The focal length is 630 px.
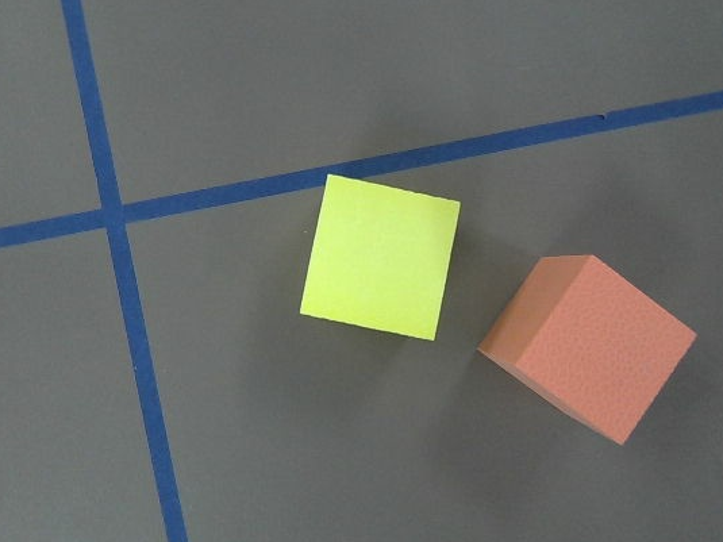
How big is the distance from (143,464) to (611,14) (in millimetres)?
340

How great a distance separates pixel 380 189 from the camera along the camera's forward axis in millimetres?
265

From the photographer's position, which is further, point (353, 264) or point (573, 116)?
point (573, 116)

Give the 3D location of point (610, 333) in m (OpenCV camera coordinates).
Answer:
(0.104, 0.026, 0.266)

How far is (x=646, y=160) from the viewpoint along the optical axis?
0.331m

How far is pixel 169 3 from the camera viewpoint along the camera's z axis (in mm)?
324

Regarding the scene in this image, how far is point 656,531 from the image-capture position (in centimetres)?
33.1

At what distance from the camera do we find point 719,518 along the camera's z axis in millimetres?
332

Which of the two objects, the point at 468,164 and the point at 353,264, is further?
the point at 468,164

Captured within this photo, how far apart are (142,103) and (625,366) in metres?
0.264

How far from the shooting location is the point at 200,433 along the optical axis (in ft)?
1.065

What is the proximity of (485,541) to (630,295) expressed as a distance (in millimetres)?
152

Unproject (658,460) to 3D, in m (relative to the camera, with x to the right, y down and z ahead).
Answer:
(0.155, 0.099, 0.331)

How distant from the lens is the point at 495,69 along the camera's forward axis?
329 mm

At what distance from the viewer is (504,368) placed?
0.307 m

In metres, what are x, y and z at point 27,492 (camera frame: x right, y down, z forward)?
(-0.171, 0.114, 0.322)

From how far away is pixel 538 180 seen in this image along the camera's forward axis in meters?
0.329

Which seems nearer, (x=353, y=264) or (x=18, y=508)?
(x=353, y=264)

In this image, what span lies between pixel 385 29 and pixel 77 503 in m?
0.294

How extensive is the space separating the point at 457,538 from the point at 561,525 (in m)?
0.055

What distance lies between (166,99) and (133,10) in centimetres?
5.0
